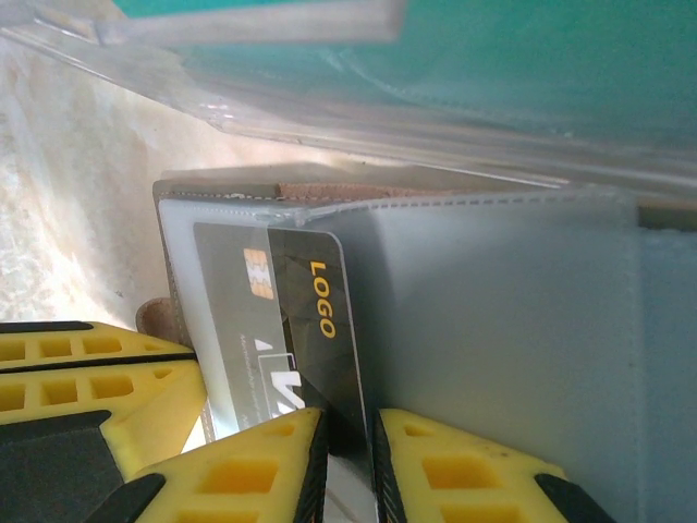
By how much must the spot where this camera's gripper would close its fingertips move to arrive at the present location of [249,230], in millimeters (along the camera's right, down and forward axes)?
(-22, -43, 1)

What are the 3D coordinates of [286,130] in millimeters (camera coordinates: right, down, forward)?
(-13, -30, 93)

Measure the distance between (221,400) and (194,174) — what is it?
0.067 metres

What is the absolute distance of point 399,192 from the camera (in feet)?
0.263

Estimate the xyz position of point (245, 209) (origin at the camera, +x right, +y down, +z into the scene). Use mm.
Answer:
(-23, -12, 94)

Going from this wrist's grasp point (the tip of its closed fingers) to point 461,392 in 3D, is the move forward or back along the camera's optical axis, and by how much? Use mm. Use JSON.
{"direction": "back", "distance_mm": 20}

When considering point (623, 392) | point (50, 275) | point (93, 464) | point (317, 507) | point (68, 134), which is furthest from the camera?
point (50, 275)

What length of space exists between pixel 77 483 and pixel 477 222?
108 mm

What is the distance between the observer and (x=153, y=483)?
0.204 feet

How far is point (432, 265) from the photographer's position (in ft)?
0.230

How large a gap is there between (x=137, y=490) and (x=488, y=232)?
0.205 feet

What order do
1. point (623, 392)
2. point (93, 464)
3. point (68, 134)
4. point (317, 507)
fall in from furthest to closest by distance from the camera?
point (68, 134)
point (93, 464)
point (317, 507)
point (623, 392)

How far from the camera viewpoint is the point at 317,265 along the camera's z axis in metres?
0.081

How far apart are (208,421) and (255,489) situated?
8.5 cm

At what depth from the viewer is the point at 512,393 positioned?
2.64 inches

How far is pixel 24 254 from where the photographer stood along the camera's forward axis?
0.851 feet

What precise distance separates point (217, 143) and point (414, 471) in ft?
0.293

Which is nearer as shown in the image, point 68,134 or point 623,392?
point 623,392

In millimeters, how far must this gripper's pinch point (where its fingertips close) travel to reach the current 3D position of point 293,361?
19

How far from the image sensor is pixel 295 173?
96 mm

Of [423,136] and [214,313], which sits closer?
[423,136]

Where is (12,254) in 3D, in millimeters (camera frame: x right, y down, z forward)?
(-221, -8, 278)

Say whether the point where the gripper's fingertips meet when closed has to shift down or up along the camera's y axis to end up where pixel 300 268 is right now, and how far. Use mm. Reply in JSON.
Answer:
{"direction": "up", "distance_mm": 35}

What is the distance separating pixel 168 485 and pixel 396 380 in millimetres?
42

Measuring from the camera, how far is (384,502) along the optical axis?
7.0cm

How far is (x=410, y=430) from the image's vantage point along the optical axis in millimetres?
79

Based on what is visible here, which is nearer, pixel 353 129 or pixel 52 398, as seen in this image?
pixel 353 129
